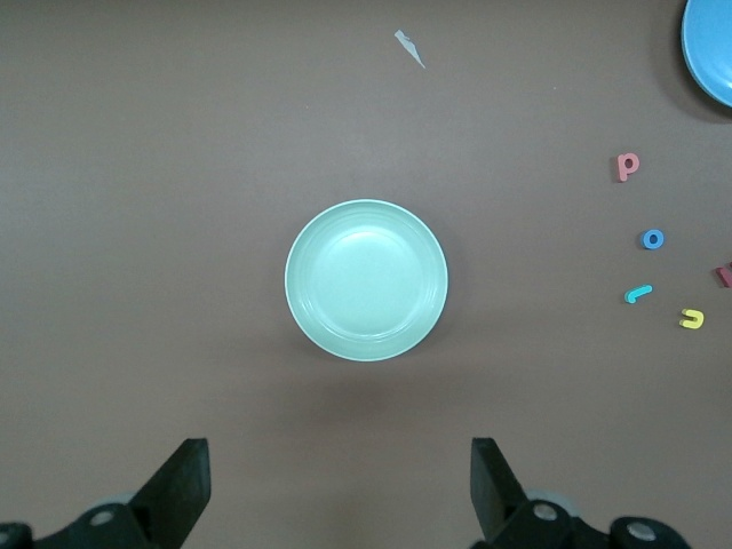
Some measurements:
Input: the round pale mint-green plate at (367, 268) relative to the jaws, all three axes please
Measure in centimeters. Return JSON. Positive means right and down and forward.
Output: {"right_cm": 0.7, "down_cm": -4.2, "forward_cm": 39.5}
